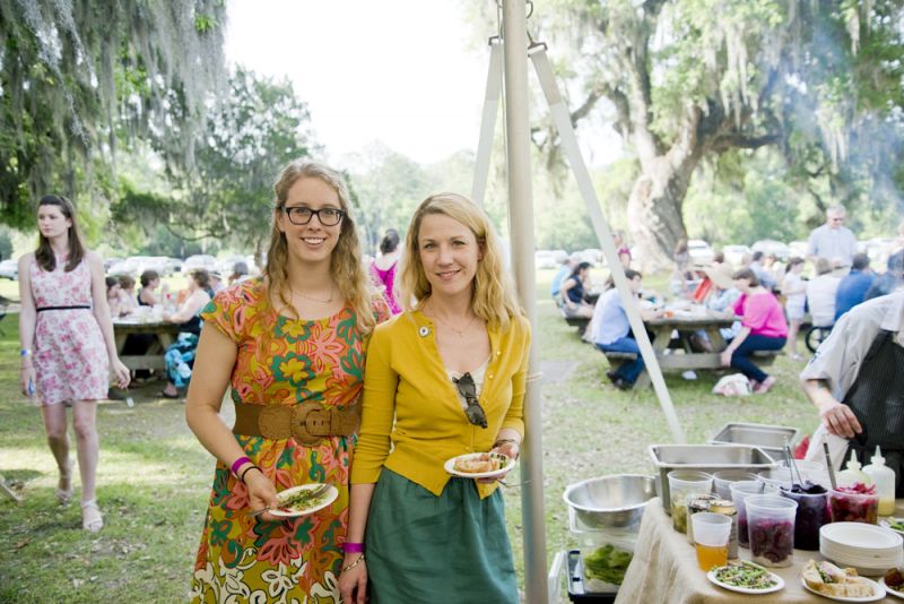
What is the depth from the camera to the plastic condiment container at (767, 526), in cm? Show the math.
Edges: (770, 494), (770, 567)
Real span parallel to the image plane ≈ 19.3 cm
Span in the image = 567 − 494 = 73 px
Focal length ≈ 660 px
Distance from the camera = focal length × real span ÷ span in the image = 660 × 19.3 ÷ 73 = 174.5 cm
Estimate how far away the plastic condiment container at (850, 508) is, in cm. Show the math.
Edges: (828, 504), (878, 504)
Real span parallel to the image plane ≈ 14.1 cm
Span in the image = 878 − 828 = 50 px
Distance from the camera = focal length × real span ÷ span in the image = 660 × 14.1 ÷ 50 = 186.1 cm
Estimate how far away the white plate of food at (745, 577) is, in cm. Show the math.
Edges: (706, 575), (785, 582)
Real span parallel to the image plane ≈ 19.8 cm
Span in the image = √((785 − 706)² + (582 − 575)²) = 79 px
Distance from the camera = focal length × real span ÷ span in the image = 660 × 19.8 ÷ 79 = 165.4 cm
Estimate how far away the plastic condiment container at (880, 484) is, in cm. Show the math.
Edges: (873, 455), (893, 512)
Real span parallel to the image plane ≈ 18.7 cm
Span in the image = √((893 − 873)² + (512 − 455)²) = 60 px
Distance from the camera = focal length × real span ÷ span in the image = 660 × 18.7 ÷ 60 = 205.7 cm
